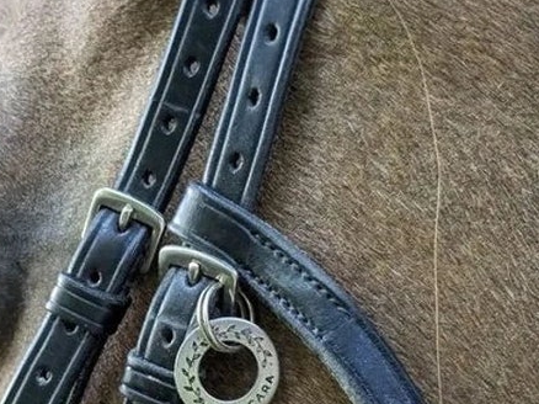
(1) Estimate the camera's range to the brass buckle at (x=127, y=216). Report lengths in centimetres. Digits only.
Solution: 38.5
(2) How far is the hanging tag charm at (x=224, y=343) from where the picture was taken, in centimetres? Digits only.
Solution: 37.0
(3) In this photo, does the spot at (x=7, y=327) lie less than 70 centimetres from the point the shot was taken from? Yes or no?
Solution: Yes
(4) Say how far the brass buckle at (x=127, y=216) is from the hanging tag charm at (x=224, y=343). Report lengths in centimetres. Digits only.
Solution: 4.3
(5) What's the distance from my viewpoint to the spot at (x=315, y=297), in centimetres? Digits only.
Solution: 36.3
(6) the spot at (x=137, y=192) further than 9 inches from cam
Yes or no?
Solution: Yes
